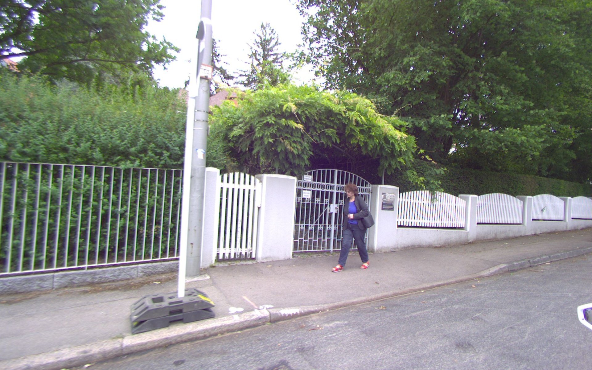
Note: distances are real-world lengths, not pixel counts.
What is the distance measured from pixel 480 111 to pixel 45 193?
31.0 ft

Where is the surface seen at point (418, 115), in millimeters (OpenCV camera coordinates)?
(3473, -1995, 8761)

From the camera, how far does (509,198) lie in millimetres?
10516

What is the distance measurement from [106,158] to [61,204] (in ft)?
2.85

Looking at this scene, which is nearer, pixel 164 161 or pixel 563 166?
pixel 164 161

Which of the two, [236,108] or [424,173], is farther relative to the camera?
[424,173]

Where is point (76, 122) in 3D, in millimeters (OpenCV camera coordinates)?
(-3255, -911, 4447)

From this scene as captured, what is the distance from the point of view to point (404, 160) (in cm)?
710

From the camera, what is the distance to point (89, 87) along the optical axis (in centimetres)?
479

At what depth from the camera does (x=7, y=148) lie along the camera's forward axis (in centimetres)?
402

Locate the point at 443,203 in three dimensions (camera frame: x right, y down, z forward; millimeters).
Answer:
(4108, 434, 8575)

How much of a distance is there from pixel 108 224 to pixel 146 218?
0.56 metres

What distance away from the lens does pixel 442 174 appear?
908 cm

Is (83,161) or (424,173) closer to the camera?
(83,161)

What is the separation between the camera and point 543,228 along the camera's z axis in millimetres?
11684

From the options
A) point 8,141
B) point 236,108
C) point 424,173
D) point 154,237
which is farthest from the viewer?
point 424,173

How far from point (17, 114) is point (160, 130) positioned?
71.2 inches

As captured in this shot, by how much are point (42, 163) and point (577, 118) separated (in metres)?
18.3

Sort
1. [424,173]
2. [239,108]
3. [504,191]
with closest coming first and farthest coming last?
[239,108] < [424,173] < [504,191]

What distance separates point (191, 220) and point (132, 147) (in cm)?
145

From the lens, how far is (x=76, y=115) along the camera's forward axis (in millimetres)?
4480

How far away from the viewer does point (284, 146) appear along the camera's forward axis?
5510mm

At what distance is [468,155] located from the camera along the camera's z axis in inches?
489
